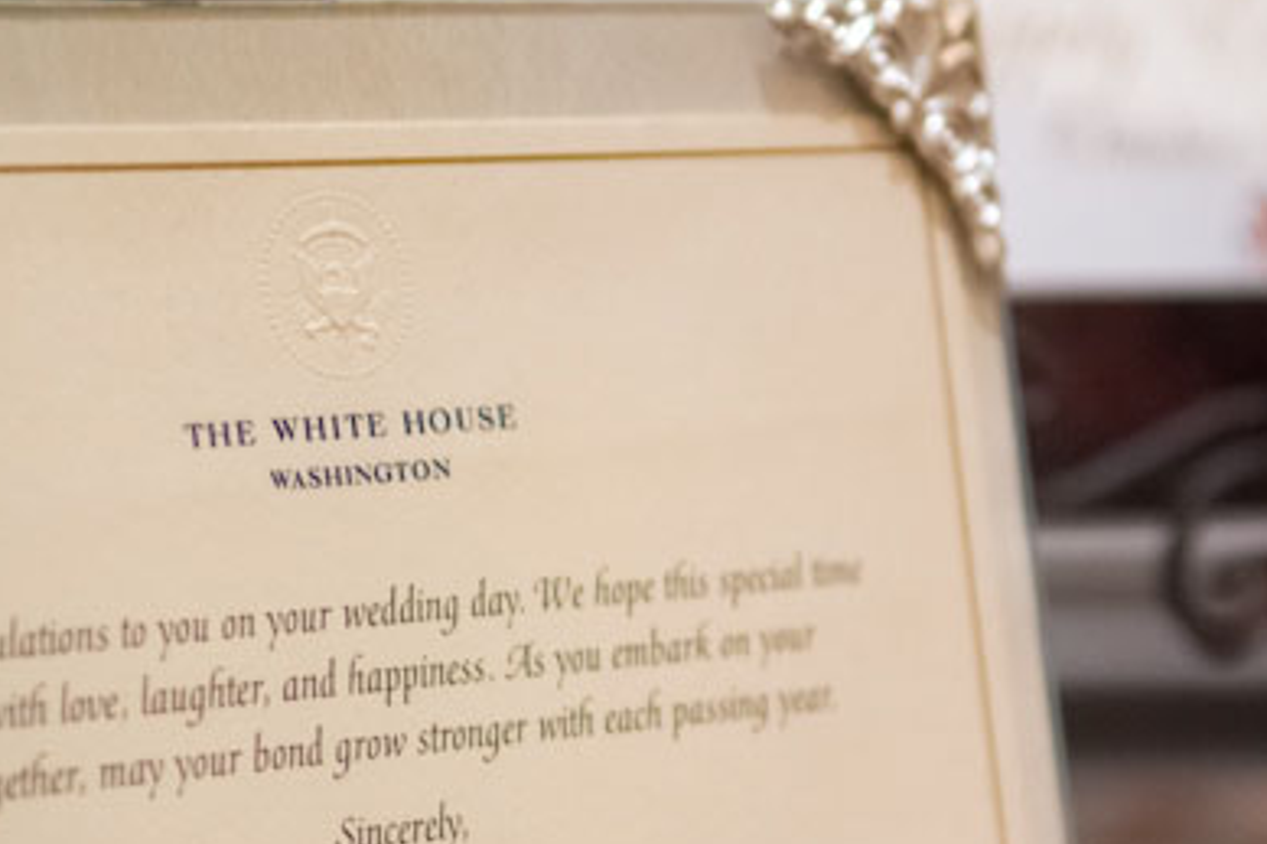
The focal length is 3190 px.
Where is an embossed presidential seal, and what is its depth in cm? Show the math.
Pixel: (337, 285)
Edges: (320, 193), (353, 376)
Size in pixels = √((353 - 320)² + (376 - 193)²) = 186 px
True size ≈ 2.4 cm
Depth = focal length × true size / size in pixels = 3190 × 2.4 / 186 = 41.2 cm
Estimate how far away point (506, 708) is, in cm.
40.9
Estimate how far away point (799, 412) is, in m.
0.431
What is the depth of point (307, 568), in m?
0.401
